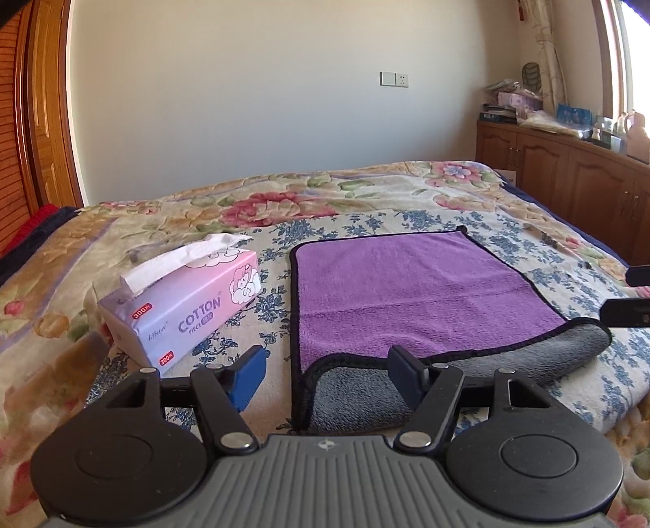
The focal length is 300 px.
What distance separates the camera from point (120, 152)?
131.6 cm

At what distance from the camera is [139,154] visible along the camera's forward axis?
1.36m

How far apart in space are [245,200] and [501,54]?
6.466 ft

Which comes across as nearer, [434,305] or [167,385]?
[167,385]

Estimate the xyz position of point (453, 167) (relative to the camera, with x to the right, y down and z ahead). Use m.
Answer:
(0.435, -0.393, 0.935)

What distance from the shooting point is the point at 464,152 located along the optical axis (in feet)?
5.50

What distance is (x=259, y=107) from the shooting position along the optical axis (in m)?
1.38

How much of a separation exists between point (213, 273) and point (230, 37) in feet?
5.22

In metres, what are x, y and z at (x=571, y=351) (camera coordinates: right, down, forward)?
(0.207, 0.059, 0.190)

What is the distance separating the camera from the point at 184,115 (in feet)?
4.31

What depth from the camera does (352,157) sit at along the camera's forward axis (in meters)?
1.61

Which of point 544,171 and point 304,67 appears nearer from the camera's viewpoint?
point 544,171

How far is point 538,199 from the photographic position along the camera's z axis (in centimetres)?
124.0

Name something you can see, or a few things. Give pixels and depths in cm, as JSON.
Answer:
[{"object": "grey strip", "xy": [358, 398], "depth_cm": 18.3}, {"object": "purple towel", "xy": [410, 293], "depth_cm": 31.6}, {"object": "bed", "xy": [122, 228], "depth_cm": 60.1}, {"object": "wooden cabinet", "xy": [569, 179], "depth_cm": 99.1}]

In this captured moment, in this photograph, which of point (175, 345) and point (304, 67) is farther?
point (304, 67)

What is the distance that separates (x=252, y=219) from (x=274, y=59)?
3.954 ft

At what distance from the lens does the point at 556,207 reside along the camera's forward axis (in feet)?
3.67

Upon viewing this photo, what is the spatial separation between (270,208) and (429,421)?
0.68 metres
